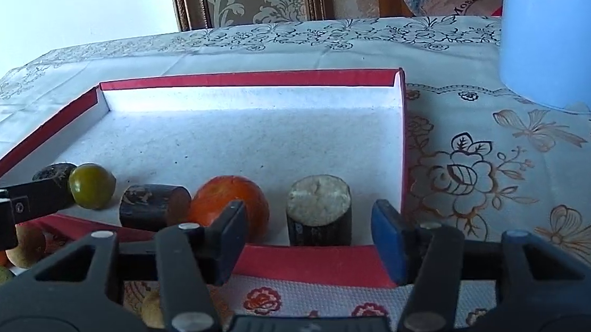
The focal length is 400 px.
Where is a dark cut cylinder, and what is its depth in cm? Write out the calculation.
Pixel: (319, 203)
Edge pixels: (286, 210), (351, 210)
Span in pixels = 351 − 286 = 65 px
Actual span ≈ 3.2 cm
Depth = focal length × actual span ÷ span in pixels = 400 × 3.2 ÷ 65 = 19.7 cm
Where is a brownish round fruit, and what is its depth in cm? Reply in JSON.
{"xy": [29, 252], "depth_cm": 19.4}
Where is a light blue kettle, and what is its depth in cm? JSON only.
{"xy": [576, 21], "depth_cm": 26.9}
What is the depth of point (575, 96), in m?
0.289
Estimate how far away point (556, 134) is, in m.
0.262
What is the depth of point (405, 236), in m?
0.094
